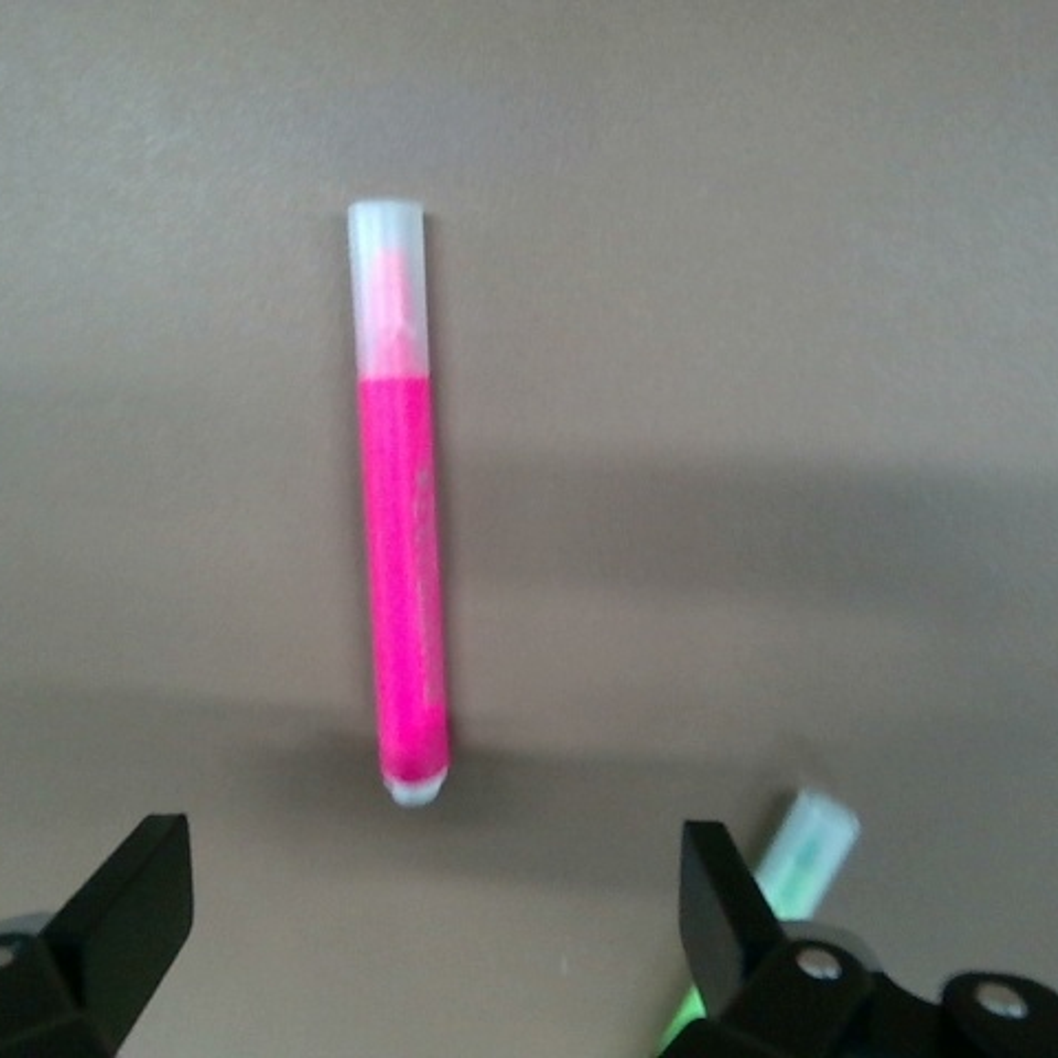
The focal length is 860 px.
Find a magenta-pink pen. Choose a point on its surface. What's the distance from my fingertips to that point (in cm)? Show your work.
Where the fingertips would meet: at (445, 842), depth ≈ 16.4 cm
Magenta-pink pen: at (386, 230), depth ≈ 17.3 cm
Ahead = object depth - fingertip depth = 17.3 - 16.4 = 0.9 cm
Right of the fingertips ≈ -1.2 cm
Down from the fingertips ≈ -12.1 cm
Total distance = √(ahead² + right² + down²) = √(0.9² + (-1.2)² + (-12.1)²) = 12.2 cm
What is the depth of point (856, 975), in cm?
10.3
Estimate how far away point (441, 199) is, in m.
0.180
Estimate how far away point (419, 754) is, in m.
0.194
